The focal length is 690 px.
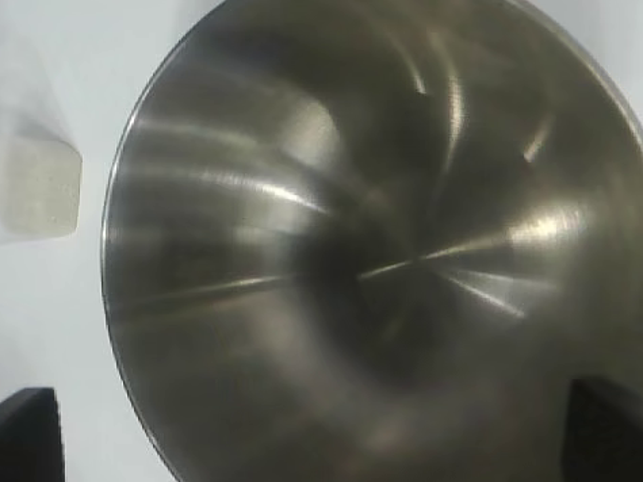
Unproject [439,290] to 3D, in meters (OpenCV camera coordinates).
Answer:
(0.049, 0.021, 0.292)

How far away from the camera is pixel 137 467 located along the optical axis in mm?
380

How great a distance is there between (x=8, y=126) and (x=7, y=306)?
0.11 meters

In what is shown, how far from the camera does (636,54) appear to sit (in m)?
0.27

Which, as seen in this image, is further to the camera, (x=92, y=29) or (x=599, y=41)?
(x=92, y=29)

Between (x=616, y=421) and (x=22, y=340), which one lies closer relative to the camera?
(x=616, y=421)

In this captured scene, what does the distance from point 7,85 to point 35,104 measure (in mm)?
27

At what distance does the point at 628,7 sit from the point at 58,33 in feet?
0.98

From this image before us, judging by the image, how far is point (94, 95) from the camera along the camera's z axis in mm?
392

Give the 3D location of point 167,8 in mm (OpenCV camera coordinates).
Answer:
(-82, -123, 369)

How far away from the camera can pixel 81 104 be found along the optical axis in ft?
1.30

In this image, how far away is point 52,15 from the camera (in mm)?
405

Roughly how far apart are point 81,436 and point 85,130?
0.18 m

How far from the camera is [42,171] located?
383 mm

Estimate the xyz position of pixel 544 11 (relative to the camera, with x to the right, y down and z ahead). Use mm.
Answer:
(91, -93, 290)

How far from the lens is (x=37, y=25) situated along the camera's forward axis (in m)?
0.41

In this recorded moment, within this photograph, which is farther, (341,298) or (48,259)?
(48,259)

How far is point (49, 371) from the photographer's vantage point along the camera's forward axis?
16.14 inches

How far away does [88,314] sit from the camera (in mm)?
397

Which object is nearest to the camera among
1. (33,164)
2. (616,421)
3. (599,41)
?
(616,421)

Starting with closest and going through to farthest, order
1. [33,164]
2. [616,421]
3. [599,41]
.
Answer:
[616,421] < [599,41] < [33,164]

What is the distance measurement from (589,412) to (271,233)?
0.688ft

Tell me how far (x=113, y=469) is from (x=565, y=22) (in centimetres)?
32.1
